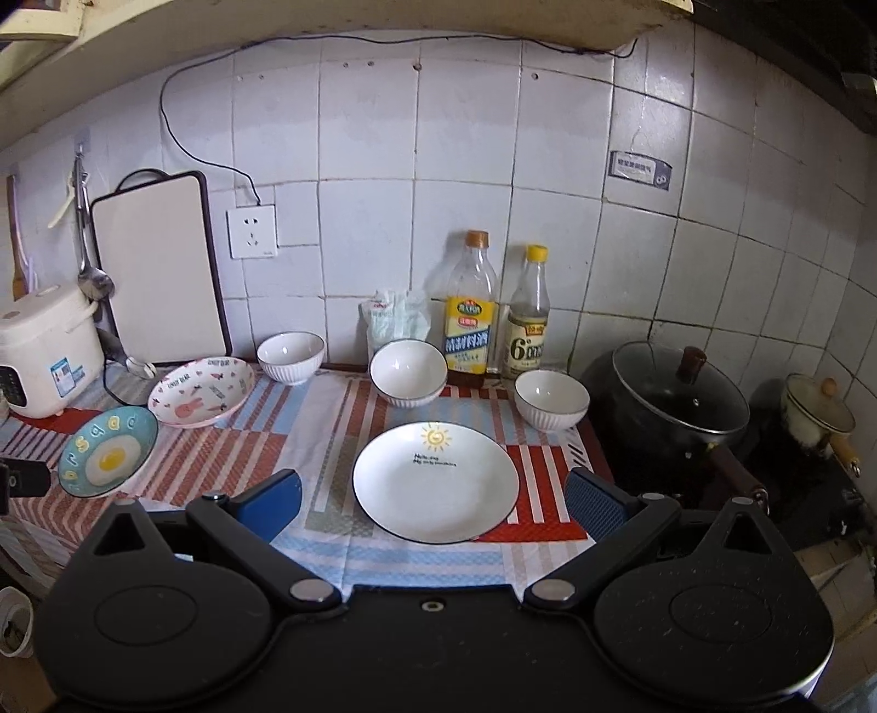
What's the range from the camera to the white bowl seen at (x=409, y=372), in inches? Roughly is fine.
Around 25 inches

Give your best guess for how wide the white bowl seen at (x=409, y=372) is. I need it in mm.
Around 117 millimeters

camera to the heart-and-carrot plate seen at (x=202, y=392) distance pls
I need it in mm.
Around 635 millimeters

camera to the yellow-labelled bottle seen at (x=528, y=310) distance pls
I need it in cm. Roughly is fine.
Around 62 centimeters

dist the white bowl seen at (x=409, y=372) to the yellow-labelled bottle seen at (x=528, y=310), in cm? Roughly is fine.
Around 21 centimeters

